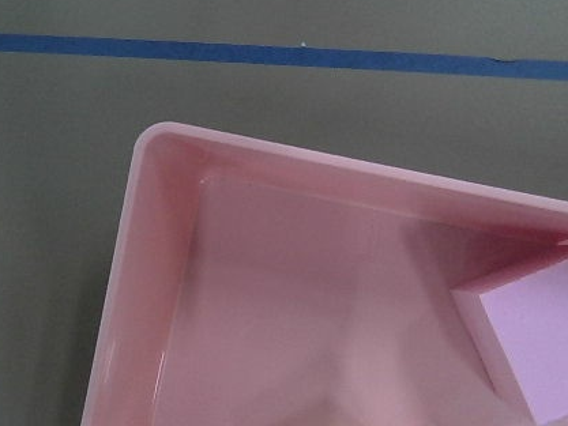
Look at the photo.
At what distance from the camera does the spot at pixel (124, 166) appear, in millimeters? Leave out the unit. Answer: 359
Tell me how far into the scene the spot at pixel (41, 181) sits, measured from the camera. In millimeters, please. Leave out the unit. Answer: 361
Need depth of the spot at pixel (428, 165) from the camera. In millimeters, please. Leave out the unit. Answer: 352
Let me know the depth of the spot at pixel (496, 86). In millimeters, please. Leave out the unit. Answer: 352
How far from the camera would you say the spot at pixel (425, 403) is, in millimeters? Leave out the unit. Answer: 343
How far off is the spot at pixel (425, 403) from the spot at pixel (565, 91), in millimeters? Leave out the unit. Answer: 182
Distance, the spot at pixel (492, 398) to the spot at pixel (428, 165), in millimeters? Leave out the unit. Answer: 130
